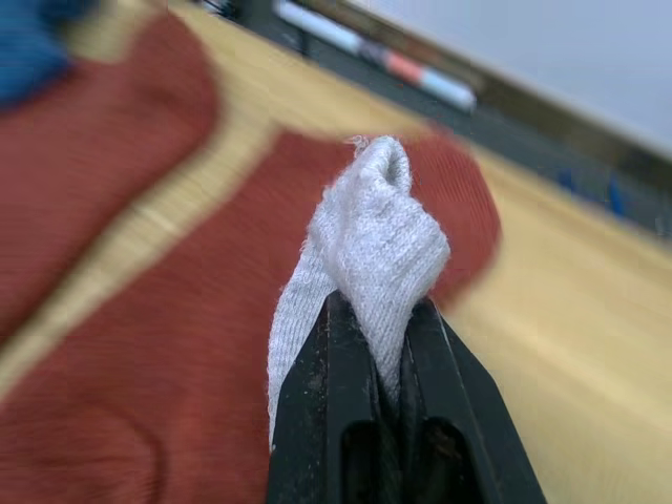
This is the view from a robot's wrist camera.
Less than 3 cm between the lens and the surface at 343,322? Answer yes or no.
no
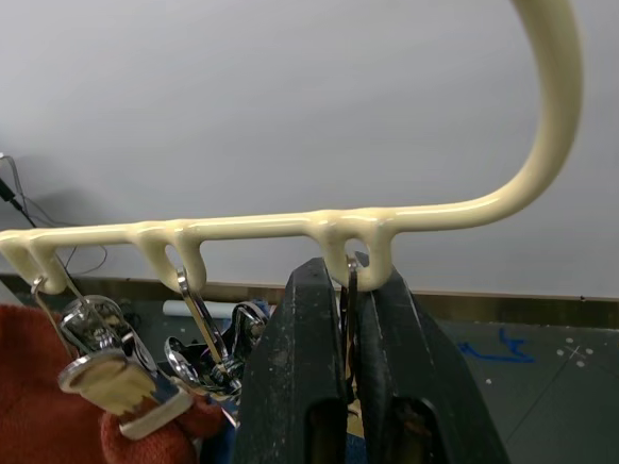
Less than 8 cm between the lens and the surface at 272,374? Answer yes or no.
yes
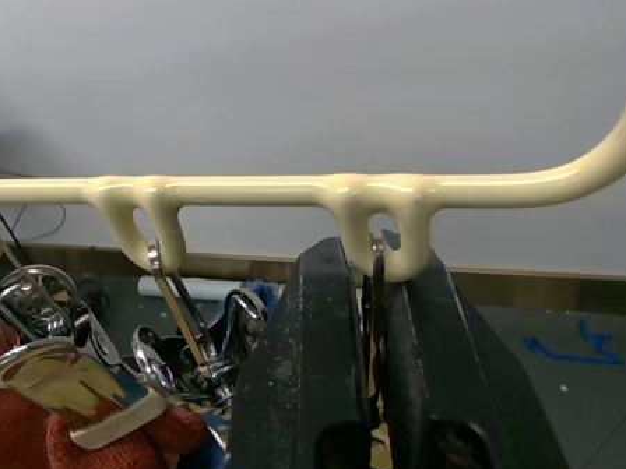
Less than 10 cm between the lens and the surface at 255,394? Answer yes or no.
yes
